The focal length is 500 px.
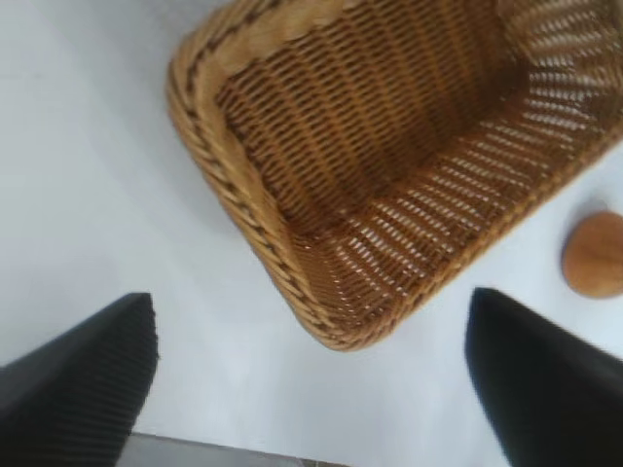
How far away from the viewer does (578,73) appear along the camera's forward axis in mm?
358

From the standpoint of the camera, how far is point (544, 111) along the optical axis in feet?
1.217

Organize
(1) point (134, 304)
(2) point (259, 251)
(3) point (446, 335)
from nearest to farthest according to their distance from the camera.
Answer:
(1) point (134, 304), (2) point (259, 251), (3) point (446, 335)

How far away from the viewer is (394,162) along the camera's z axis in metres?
0.357

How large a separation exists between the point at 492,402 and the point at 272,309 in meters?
0.262

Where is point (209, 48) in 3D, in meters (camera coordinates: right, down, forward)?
(-0.045, -0.072, 0.211)

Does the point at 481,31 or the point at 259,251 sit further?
the point at 481,31

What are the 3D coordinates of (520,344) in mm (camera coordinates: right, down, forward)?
(39, 24, 98)

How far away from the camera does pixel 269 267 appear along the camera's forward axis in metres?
0.246

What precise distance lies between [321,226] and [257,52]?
4.72 inches

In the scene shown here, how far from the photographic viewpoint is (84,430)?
0.089 meters

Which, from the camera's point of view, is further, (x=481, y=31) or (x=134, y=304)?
(x=481, y=31)

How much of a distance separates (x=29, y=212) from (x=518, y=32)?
0.339 m

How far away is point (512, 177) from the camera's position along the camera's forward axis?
33.3 cm

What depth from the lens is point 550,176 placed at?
320mm

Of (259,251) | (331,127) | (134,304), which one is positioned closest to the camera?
(134,304)

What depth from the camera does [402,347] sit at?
17.06 inches

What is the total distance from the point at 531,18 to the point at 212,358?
1.061 ft

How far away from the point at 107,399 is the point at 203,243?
0.232 m

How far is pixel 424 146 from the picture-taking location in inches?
14.37

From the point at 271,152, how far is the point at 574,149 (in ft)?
0.655

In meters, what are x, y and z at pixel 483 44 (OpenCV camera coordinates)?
(0.118, -0.126, 0.361)

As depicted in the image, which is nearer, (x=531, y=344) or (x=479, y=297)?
(x=531, y=344)
